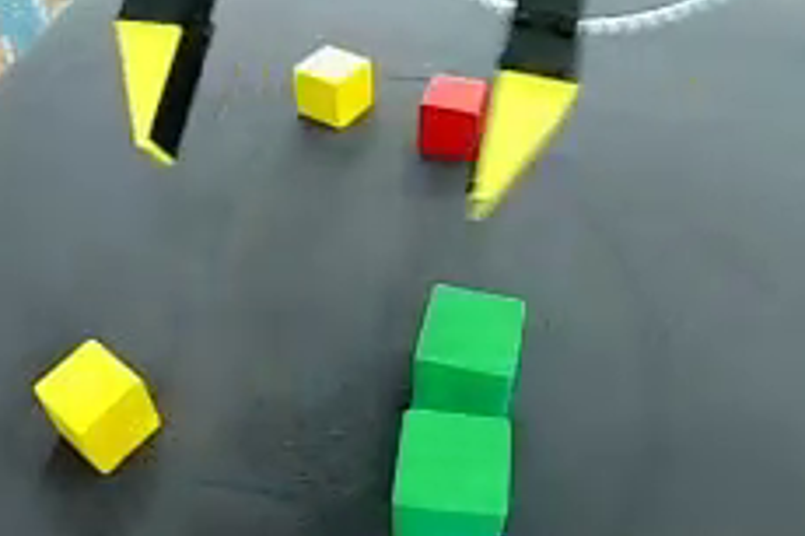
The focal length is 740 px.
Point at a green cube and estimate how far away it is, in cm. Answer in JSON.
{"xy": [449, 478], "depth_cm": 19.4}
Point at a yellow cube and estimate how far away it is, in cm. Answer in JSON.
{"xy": [92, 397], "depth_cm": 24.7}
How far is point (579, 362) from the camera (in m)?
0.29
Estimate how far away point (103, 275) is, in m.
0.32
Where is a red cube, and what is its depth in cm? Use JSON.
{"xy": [449, 124], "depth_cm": 35.6}
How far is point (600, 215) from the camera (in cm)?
34.4
